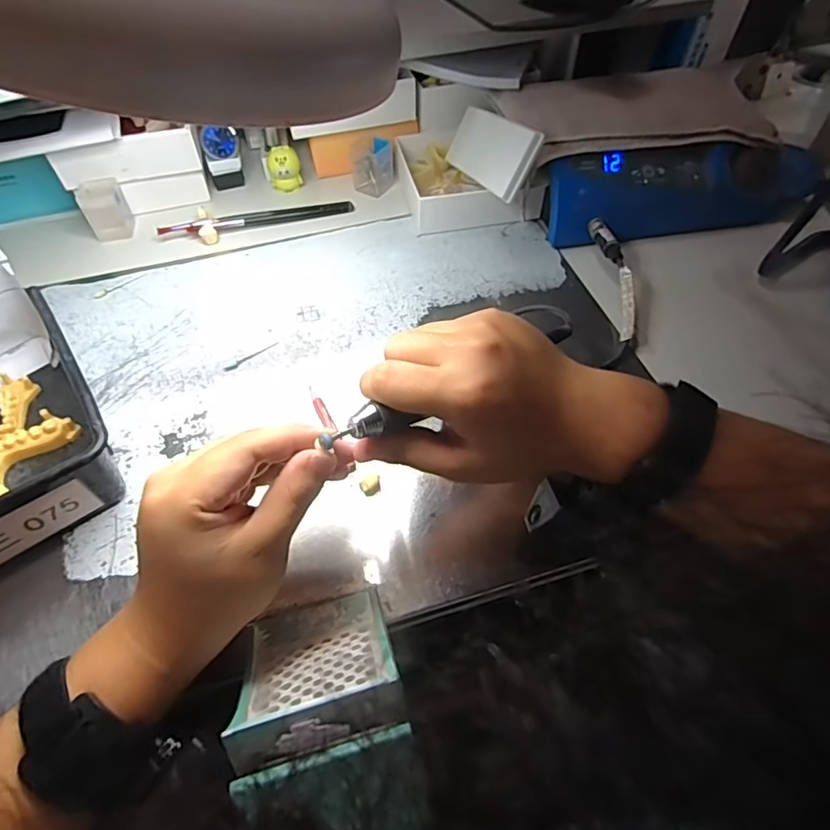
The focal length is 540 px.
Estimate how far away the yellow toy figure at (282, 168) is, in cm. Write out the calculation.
Edge pixels: (284, 144), (284, 193)
True span ≈ 5.2 cm
Apparent span = 193 − 144 = 49 px
Depth = focal length × true span / apparent span = 540 × 5.2 / 49 = 57.3 cm
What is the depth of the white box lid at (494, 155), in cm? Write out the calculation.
Edge pixels: (453, 137), (531, 171)
True span ≈ 8.0 cm
Apparent span = √((531 − 453)² + (171 − 137)²) = 85 px
Depth = focal length × true span / apparent span = 540 × 8.0 / 85 = 50.8 cm
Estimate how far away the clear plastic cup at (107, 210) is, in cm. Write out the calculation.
Edge pixels: (92, 181), (119, 240)
True span ≈ 6.5 cm
Apparent span = √((119 − 92)² + (240 − 181)²) = 65 px
Depth = focal length × true span / apparent span = 540 × 6.5 / 65 = 54.0 cm
